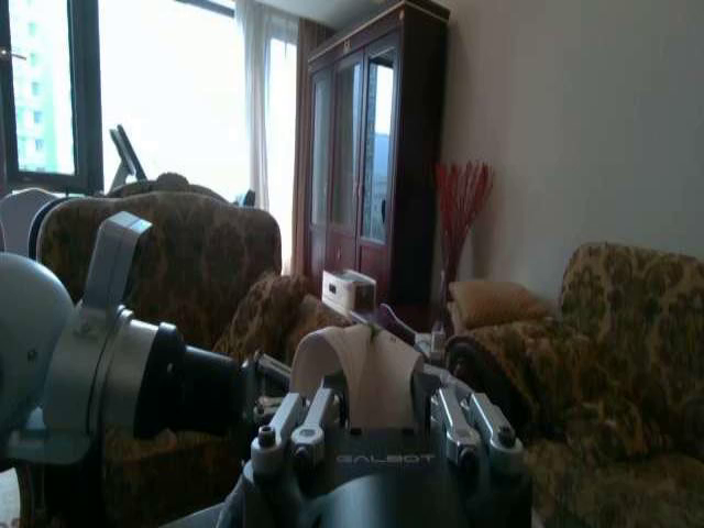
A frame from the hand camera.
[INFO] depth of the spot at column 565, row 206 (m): 2.0
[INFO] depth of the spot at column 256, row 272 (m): 1.8
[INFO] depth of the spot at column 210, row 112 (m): 3.6
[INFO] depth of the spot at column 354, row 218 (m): 3.0
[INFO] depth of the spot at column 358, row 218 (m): 2.9
